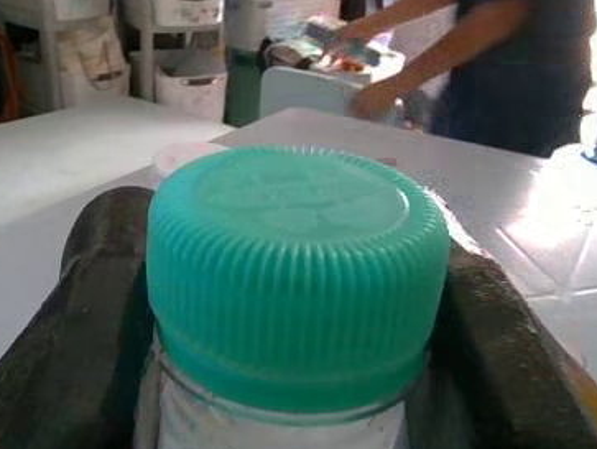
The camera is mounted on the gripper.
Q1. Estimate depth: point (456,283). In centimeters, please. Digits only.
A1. 7.5

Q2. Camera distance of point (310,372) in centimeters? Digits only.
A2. 6.3

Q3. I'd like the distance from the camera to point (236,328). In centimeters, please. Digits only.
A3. 6.2

